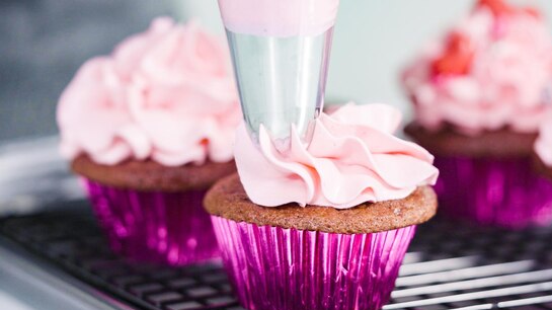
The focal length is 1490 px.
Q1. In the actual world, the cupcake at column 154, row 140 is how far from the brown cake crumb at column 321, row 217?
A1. Somewhere around 10.3 centimeters.

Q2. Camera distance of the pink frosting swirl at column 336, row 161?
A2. Its depth is about 45.0 centimeters.

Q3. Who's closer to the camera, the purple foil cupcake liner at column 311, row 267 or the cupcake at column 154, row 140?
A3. the purple foil cupcake liner

